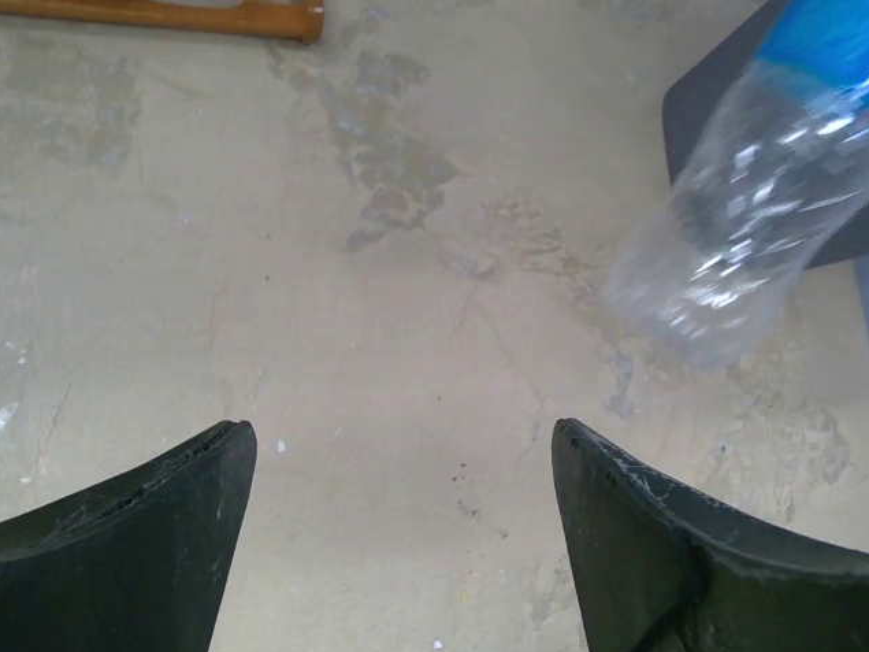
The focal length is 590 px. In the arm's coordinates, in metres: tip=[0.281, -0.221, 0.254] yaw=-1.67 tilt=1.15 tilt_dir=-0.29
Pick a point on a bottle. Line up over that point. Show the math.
Bottle: pixel (855, 78)
Where the gripper would land: (263, 468)
Gap right in the picture ≈ 0.139 m
Gap up in the picture ≈ 0.116 m
Picture right, in the arm's axes = (cos(yaw), sin(yaw)) = (cos(-1.67), sin(-1.67)) = (-0.099, -0.995)
Picture up, in the arm's axes = (-sin(yaw), cos(yaw)) = (0.995, -0.099)
Move = gap right · picture right + gap up · picture up = 0.139 · (-0.099, -0.995) + 0.116 · (0.995, -0.099) = (0.102, -0.150) m
New position = tip + move = (0.281, -0.221) + (0.102, -0.150) = (0.383, -0.371) m
Length of the move = √(0.102² + (-0.150)²) = 0.181 m
Lined up before the move (within 0.02 m)? 0.181 ≥ 0.02, so no
